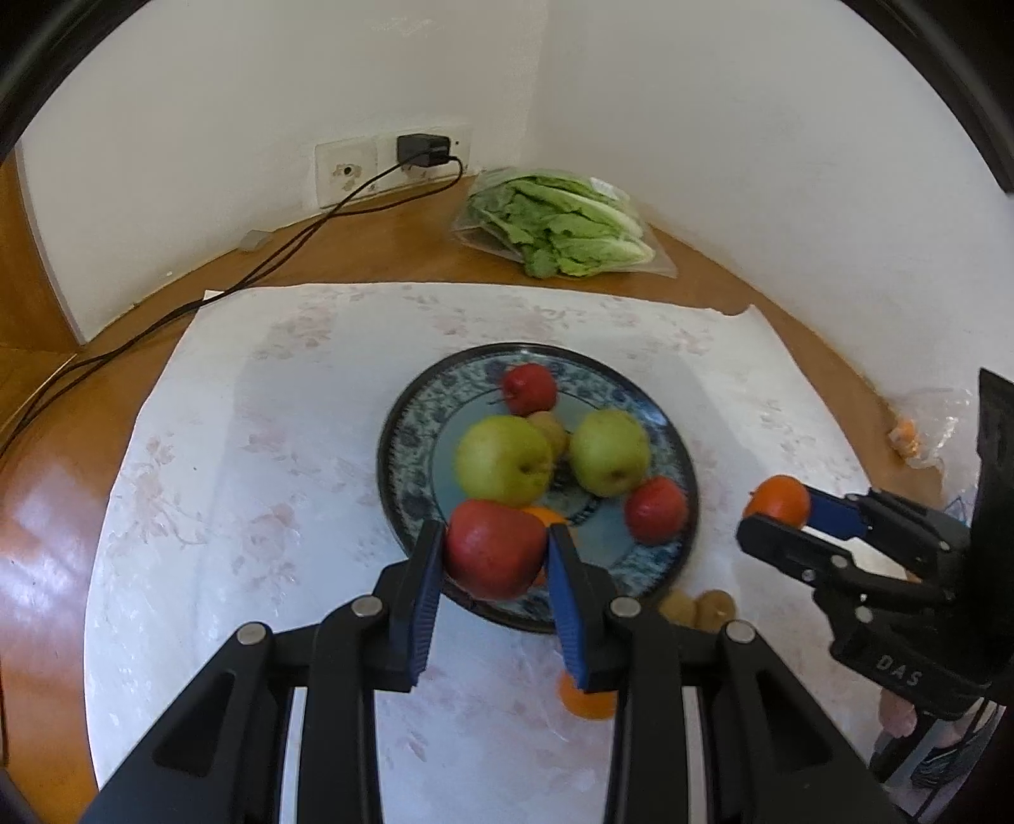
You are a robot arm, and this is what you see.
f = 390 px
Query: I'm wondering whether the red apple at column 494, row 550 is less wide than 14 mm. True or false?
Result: false
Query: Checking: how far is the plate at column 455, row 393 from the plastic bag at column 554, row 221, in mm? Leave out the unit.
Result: 232
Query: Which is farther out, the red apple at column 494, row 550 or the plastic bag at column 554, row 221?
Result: plastic bag
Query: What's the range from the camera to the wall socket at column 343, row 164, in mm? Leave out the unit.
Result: 371
